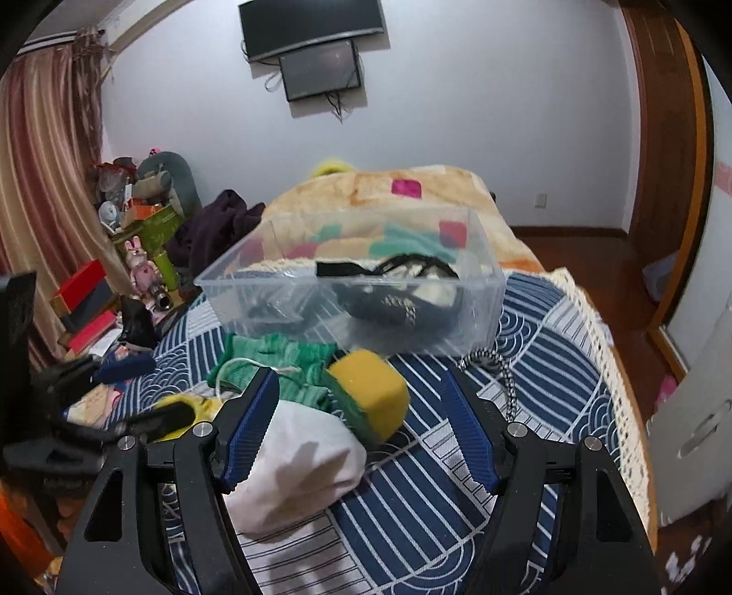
Work out how far the spot at (x=160, y=234) is from the camera's viewpoint. [mm] Roughly is fine. 1291
Find the yellow-green sponge and give the pixel. If something is missing from the image, reply skip. (x=371, y=394)
